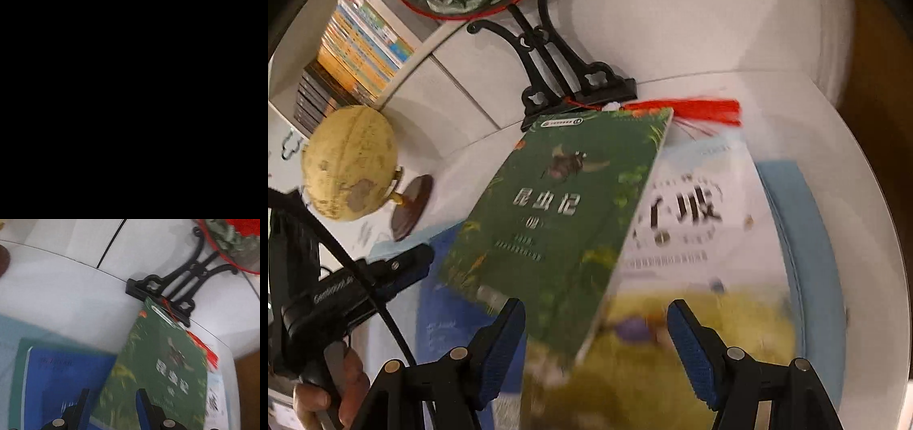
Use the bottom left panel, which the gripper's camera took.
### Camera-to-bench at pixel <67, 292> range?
8.4 inches.

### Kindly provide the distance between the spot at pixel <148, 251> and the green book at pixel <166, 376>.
7.6 inches.

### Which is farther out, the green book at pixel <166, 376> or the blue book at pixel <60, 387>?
The green book.

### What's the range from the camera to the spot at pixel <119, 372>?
6.3 inches.

